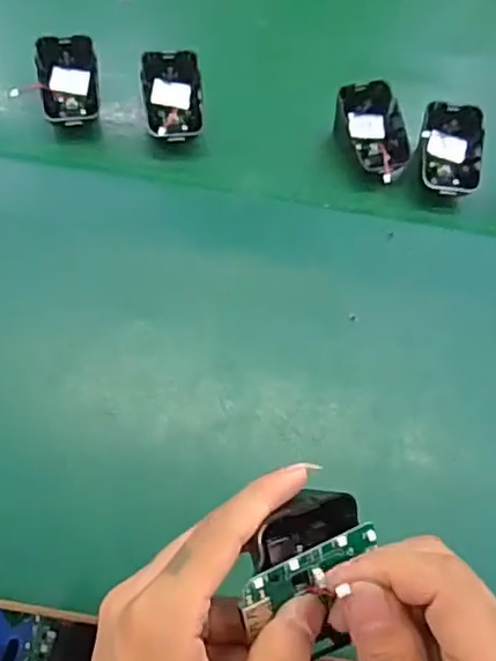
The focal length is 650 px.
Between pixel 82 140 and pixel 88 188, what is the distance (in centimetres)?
5.2

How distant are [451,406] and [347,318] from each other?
0.286 feet

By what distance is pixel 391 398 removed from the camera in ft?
1.363

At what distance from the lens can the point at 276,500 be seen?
0.809 ft

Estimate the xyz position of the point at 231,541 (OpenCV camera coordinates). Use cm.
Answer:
(-0.6, 7.7, 23.4)

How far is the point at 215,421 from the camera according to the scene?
39.5 cm

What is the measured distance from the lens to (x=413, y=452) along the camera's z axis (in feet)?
1.317

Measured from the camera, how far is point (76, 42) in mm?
503

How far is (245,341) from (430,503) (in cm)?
15.1

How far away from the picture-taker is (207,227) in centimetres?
47.2

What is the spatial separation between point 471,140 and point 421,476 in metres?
0.263

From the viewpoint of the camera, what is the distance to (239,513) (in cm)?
23.9

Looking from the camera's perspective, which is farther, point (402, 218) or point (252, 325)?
point (402, 218)

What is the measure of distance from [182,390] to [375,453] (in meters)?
0.125

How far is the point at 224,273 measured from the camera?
0.453m

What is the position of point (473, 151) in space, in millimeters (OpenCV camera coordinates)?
(168, -132, 510)

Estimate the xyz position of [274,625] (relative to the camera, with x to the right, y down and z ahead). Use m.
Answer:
(0.010, 0.110, 0.238)

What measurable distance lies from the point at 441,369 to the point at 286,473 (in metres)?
0.200

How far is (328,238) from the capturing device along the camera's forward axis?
18.79 inches
